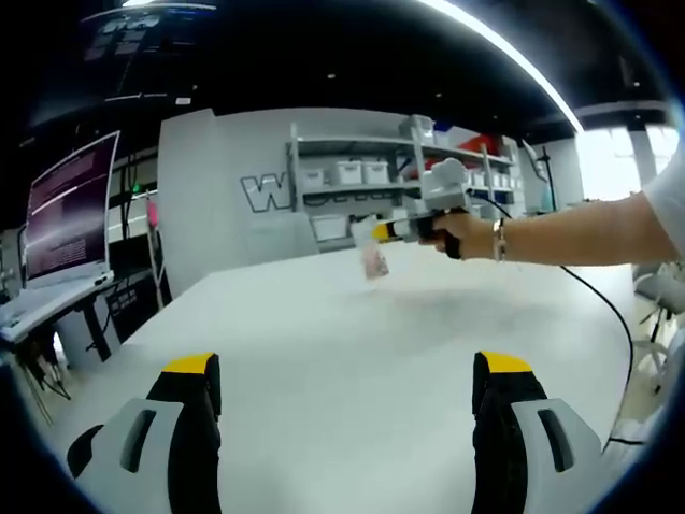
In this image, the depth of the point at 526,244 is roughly 0.22 m.
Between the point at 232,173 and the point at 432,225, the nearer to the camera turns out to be the point at 432,225.
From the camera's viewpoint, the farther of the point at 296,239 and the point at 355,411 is the point at 296,239.
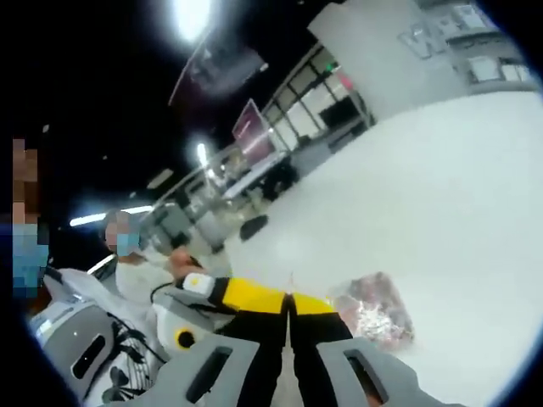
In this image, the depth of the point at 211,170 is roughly 4.44 m.
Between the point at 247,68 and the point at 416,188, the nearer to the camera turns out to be the point at 416,188.
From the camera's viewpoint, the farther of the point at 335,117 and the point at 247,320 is the point at 335,117.
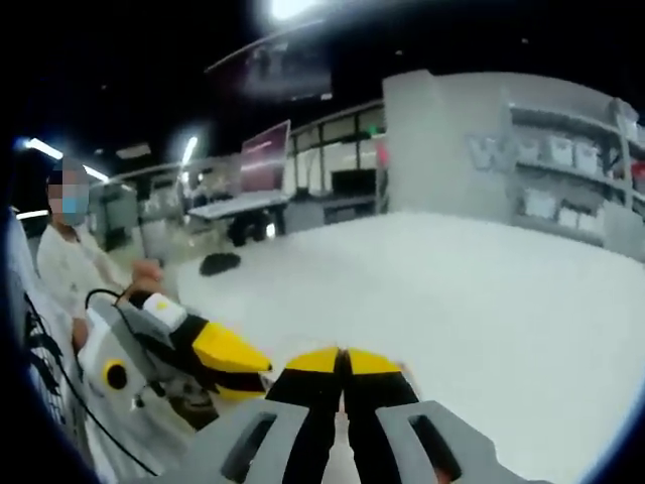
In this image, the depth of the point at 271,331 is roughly 0.24 m.
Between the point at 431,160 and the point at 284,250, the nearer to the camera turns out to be the point at 284,250.
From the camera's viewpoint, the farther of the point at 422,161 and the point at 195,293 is the point at 422,161.
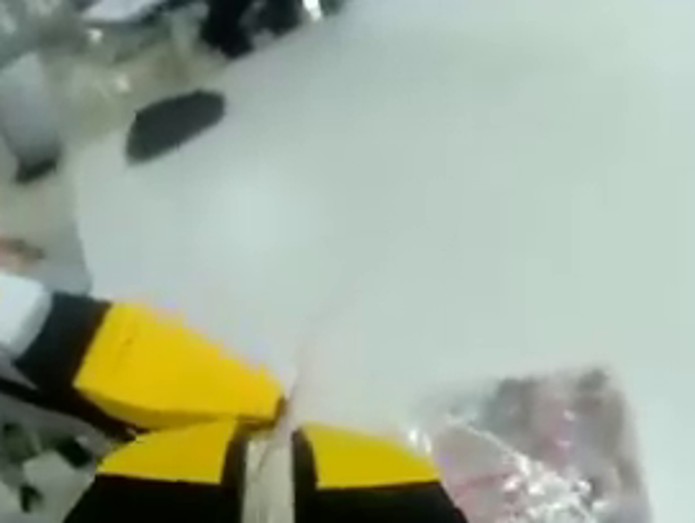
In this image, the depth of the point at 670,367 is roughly 0.16 m.
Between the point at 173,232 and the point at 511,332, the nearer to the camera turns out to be the point at 511,332.
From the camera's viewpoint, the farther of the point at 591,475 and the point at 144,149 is the point at 144,149.
